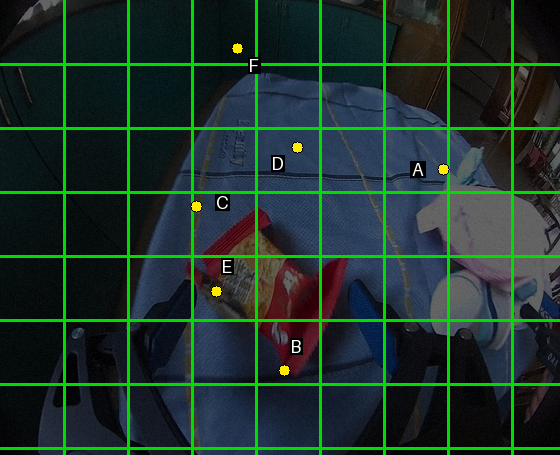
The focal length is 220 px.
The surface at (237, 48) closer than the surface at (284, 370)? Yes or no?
No
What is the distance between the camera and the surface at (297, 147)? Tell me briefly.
Around 21.9 cm.
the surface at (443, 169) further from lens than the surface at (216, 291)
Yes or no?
Yes
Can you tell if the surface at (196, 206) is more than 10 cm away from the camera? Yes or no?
Yes
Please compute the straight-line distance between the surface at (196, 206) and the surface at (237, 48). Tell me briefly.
I'd say 159.5 cm.
